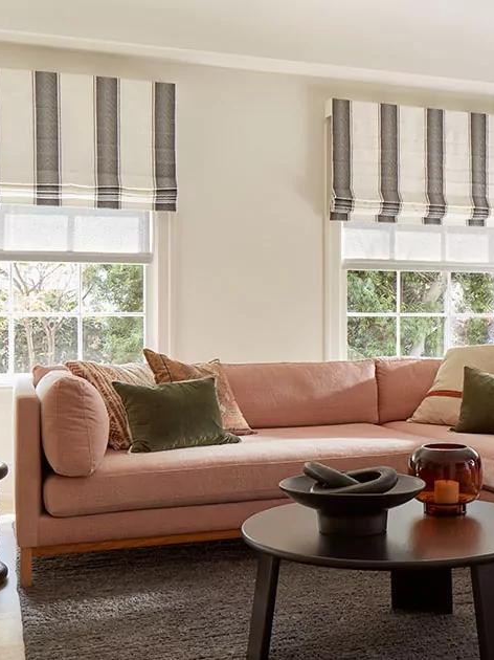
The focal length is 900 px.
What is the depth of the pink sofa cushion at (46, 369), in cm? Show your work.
Opposite edges: (32, 382), (64, 365)
True size ≈ 17.2 cm
Size in the image = √((64 − 32)² + (382 − 365)²) = 36 px
Depth = focal length × true size / size in the image = 900 × 17.2 / 36 = 430.0 cm
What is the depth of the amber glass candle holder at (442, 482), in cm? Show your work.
Opposite edges: (408, 472), (482, 472)
True size ≈ 22.9 cm
Size in the image = 482 − 408 = 74 px
Depth = focal length × true size / size in the image = 900 × 22.9 / 74 = 278.5 cm
